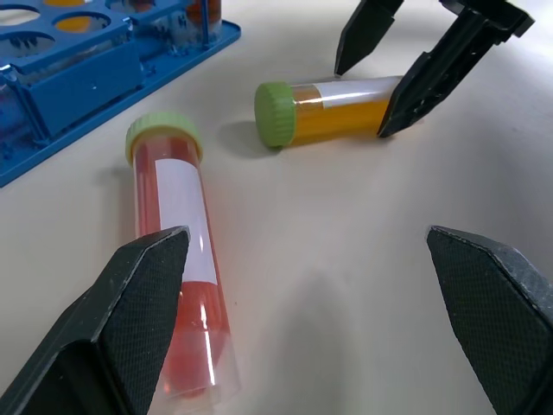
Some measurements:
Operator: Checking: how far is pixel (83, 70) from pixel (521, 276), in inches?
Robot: about 8.0 in
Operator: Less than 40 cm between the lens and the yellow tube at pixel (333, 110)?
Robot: yes
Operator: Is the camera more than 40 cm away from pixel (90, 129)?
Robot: no
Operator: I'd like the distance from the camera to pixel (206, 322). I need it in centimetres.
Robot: about 10.7 cm
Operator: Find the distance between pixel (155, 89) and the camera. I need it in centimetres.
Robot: about 22.7 cm
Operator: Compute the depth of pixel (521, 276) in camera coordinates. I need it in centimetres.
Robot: about 6.8 cm
